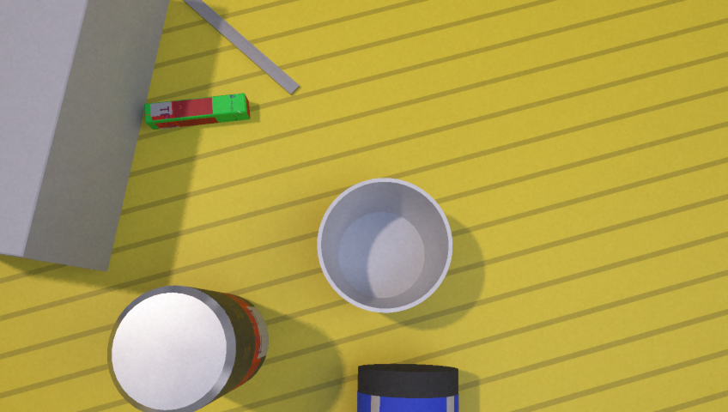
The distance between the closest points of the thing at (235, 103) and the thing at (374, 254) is 0.10 meters.
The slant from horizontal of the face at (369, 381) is 51 degrees.
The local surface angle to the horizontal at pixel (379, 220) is 0 degrees.
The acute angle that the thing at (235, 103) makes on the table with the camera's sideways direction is 7 degrees.
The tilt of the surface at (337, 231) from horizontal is 79 degrees.
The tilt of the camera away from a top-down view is 10 degrees.
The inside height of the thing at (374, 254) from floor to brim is 0.06 meters.
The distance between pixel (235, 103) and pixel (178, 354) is 0.20 meters.
